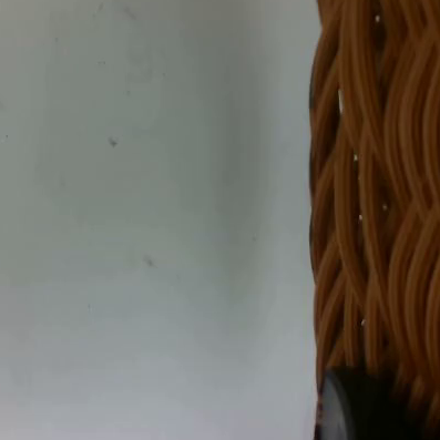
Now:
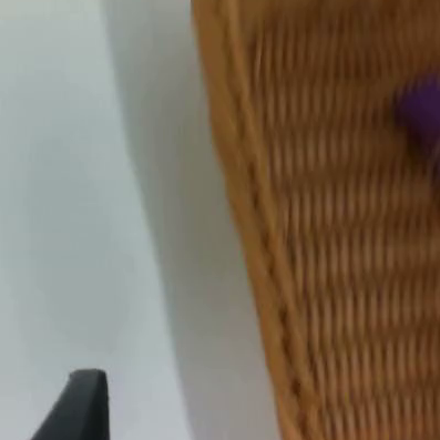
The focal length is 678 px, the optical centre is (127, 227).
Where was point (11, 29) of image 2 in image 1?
out of view
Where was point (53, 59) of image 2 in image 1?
out of view
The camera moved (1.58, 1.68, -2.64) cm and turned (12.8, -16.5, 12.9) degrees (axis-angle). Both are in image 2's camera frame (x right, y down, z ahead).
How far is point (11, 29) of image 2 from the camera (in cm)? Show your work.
In image 1: out of view, so can't triangulate
Estimated depth: about 33.1 cm
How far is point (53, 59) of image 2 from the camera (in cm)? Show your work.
In image 1: out of view, so can't triangulate
Estimated depth: about 33.1 cm
